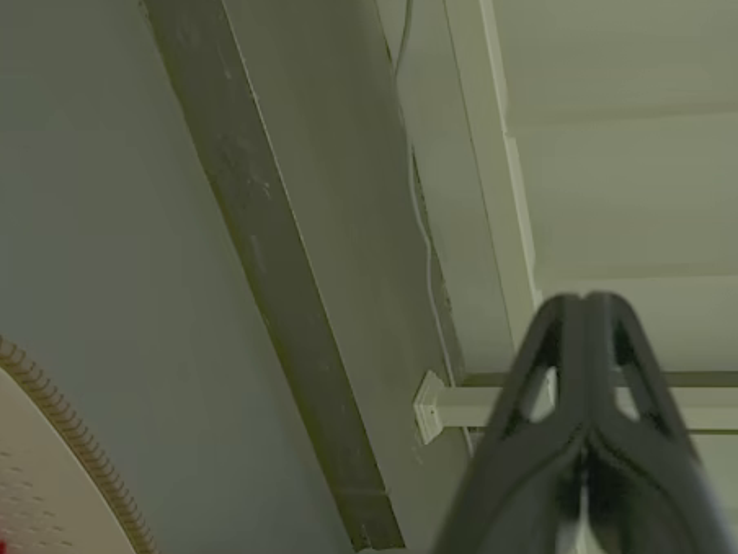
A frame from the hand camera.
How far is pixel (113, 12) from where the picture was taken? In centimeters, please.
I'd estimate 69.3 cm.

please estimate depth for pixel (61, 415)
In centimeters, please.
Around 45.1 cm.

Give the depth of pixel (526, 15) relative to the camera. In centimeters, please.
Approximately 96.9 cm.

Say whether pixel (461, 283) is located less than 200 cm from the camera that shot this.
Yes.

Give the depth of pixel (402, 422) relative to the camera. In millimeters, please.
That's 1014 mm.

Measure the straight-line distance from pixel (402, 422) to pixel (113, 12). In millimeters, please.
About 563 mm.

